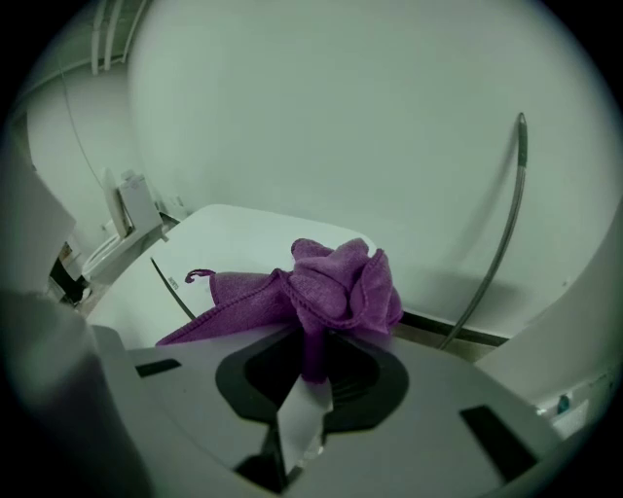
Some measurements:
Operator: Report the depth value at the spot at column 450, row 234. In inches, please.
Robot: About 13 inches.
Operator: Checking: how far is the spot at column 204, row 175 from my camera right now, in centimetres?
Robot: About 69 centimetres.
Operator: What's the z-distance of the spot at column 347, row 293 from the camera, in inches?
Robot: About 4 inches.
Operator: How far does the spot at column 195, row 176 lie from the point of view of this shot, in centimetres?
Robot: About 74 centimetres.
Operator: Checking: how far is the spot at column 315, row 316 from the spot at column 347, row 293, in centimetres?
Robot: About 3 centimetres.
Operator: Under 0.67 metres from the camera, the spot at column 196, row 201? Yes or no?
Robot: No.
